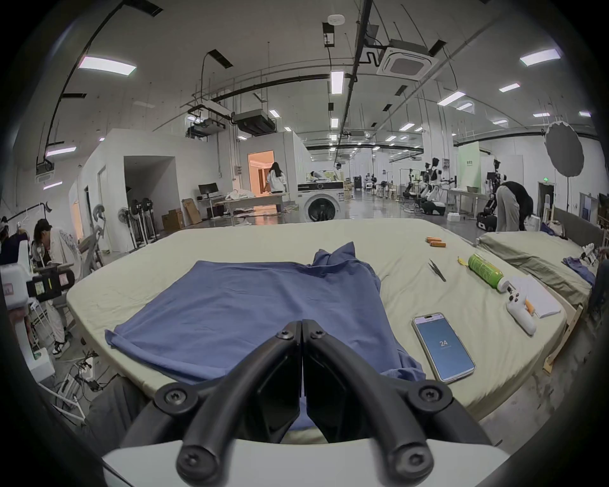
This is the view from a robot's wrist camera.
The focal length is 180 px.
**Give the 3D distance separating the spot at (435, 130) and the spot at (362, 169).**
Just about 3.83 m.

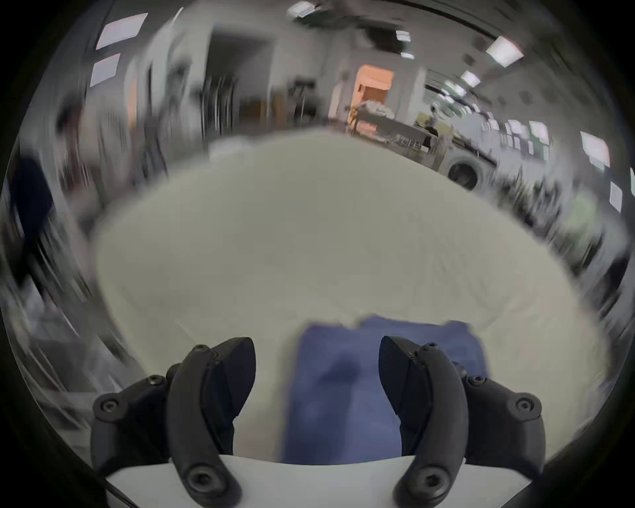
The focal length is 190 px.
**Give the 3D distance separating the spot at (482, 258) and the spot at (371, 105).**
Just about 1.95 m.

